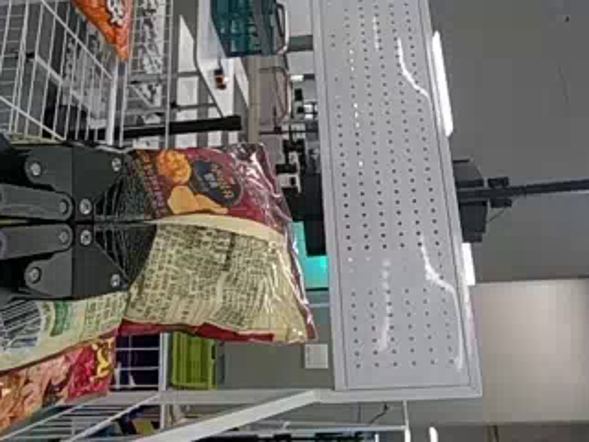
whether the spot at (551, 376) is farther from the viewer than the spot at (525, 242)
Options: No | Yes
No
Tell me the distance from the viewpoint to the spot at (540, 76).
Options: 8.5 feet | 4.3 feet | 2.1 feet | 17.1 feet
8.5 feet
Check whether the distance from the camera to the spot at (577, 126) is below 4.1 feet.
Options: No | Yes
No
Please tell me the depth of the spot at (586, 308) as seen from the camera.
Options: 9.9 feet | 6.7 feet
6.7 feet
what is distance between the spot at (564, 363) and the spot at (536, 371)
Options: 0.5 feet | 0.6 feet
0.5 feet
Give the depth of the spot at (536, 371) relative to the camera.
Options: 3.7 feet | 1.2 feet | 6.6 feet | 2.1 feet
6.6 feet
From where this photo was taken, how far away is the spot at (564, 363)?
Options: 11.5 feet | 6.5 feet
6.5 feet
